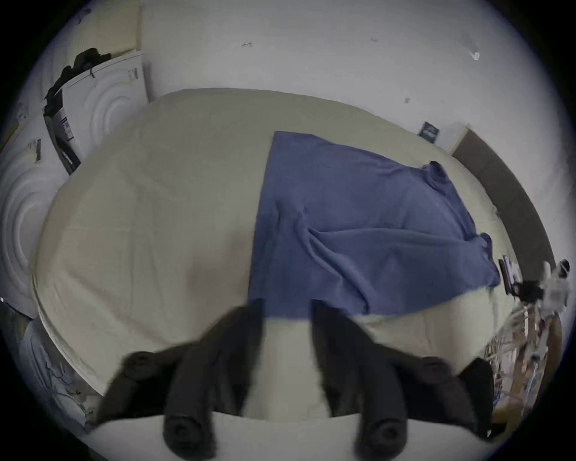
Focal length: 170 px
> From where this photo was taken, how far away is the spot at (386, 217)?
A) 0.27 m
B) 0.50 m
A
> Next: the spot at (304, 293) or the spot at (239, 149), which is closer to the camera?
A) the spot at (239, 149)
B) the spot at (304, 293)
B
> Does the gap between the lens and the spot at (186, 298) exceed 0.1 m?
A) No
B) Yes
B
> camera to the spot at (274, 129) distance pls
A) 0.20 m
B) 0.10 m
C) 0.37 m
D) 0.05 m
C
